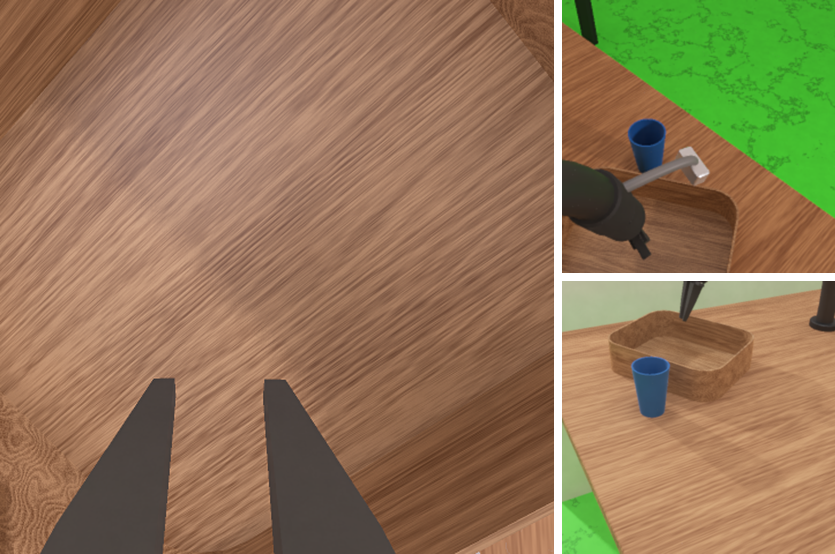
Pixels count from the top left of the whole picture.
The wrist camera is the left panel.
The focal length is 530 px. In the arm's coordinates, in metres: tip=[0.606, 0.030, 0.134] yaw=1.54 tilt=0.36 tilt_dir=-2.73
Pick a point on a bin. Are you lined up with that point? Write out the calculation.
Bin: pixel (231, 261)
Spot straight below the gripper: (257, 275)
Error right in the image ≈ -0.012 m
Error up in the image ≈ 0.006 m
Image right, in the arm's axes = (cos(yaw), sin(yaw)) = (cos(1.54), sin(1.54)) = (0.031, 1.000)
Image up, in the arm's axes = (-sin(yaw), cos(yaw)) = (-1.000, 0.031)
Move = error right × image right + error up × image up = -0.012 × (0.031, 1.000) + 0.006 × (-1.000, 0.031) = (-0.006, -0.012) m
Goal = tip + move = (0.606, 0.030) + (-0.006, -0.012) = (0.600, 0.018) m
Distance to move = √((-0.006)² + (-0.012)²) = 0.013 m
Lined up (within 0.02 m)? 0.013 < 0.02, so yes
